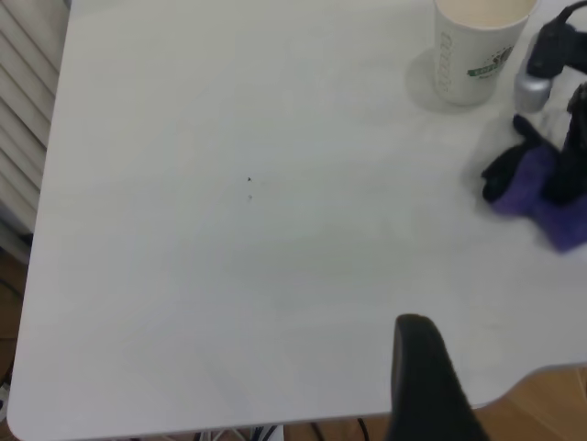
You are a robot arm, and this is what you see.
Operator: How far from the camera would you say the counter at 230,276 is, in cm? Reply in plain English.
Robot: 50.9 centimetres from the camera.
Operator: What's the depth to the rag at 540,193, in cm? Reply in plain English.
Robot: I'd estimate 47.5 centimetres.
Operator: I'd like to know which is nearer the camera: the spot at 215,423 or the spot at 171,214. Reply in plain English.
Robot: The spot at 215,423 is nearer the lens.
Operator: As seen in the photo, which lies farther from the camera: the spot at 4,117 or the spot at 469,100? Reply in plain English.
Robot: The spot at 4,117 is further.
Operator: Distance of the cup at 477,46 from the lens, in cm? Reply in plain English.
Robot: Maybe 47.5 centimetres.
